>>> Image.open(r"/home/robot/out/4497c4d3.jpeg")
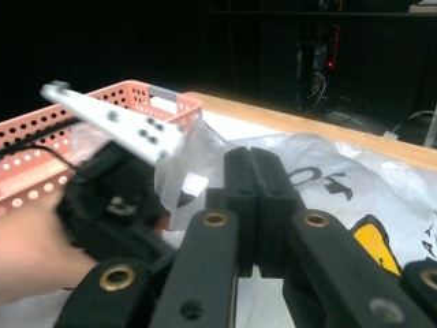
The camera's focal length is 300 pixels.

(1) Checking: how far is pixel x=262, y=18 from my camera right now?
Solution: About 1.22 metres.
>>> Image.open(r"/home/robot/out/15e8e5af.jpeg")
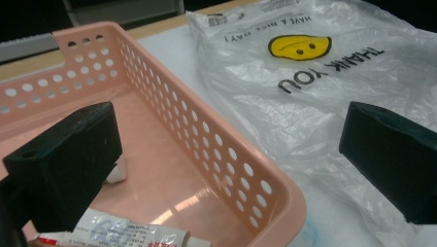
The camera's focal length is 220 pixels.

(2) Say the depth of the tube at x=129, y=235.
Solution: 0.16 metres from the camera.
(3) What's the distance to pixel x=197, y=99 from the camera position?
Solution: Pixel x=197, y=99 sits about 0.16 metres away.
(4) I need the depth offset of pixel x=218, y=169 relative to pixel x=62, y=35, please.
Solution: Depth difference is -0.07 metres.
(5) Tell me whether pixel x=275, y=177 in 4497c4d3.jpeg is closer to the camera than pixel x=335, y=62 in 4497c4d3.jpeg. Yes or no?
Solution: Yes.
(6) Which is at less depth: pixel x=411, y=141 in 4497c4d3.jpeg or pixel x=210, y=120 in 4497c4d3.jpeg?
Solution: Pixel x=210, y=120 in 4497c4d3.jpeg is in front.
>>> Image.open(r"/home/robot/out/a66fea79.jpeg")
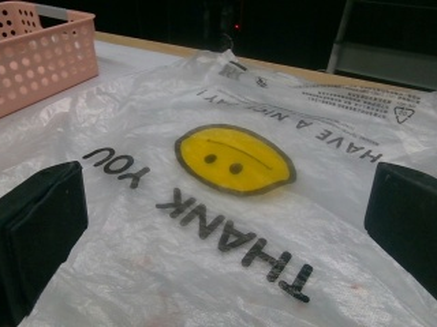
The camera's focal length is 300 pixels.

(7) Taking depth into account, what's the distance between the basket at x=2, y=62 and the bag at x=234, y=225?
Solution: Somewhere around 0.31 metres.
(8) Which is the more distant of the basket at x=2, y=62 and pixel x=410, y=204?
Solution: The basket at x=2, y=62 is farther.
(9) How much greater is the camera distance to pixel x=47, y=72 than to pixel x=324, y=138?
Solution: That's about 0.07 metres.
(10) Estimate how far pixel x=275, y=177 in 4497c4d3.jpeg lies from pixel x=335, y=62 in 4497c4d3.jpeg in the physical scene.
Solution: About 2.15 metres, straight-line.
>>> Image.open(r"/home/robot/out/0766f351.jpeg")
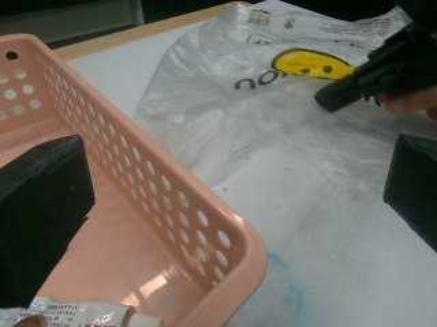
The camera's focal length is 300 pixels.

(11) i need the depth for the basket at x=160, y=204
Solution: Somewhere near 0.18 metres.
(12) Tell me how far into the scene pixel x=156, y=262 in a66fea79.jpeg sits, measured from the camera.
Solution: Looks like 0.20 metres.
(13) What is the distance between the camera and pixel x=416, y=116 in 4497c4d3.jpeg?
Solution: About 1.57 metres.
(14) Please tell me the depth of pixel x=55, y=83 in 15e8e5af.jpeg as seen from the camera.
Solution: Maybe 0.26 metres.
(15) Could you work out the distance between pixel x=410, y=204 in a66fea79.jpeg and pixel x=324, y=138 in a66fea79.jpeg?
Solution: It comes to 0.23 metres.
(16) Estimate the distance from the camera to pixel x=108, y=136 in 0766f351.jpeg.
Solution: Looks like 0.20 metres.
